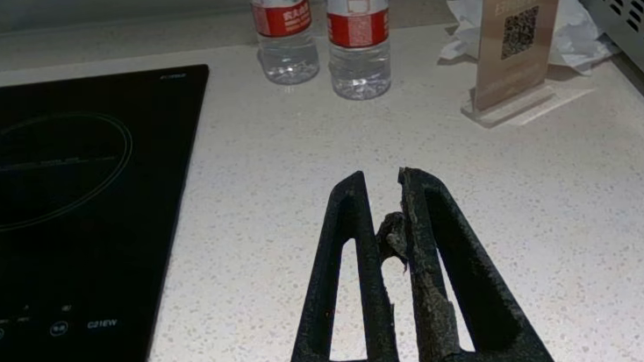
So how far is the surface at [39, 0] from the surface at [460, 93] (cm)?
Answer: 53.4
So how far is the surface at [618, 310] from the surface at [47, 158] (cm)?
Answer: 54.1
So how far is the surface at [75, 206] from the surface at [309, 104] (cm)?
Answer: 25.8
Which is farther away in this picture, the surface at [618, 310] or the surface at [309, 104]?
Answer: surface at [309, 104]
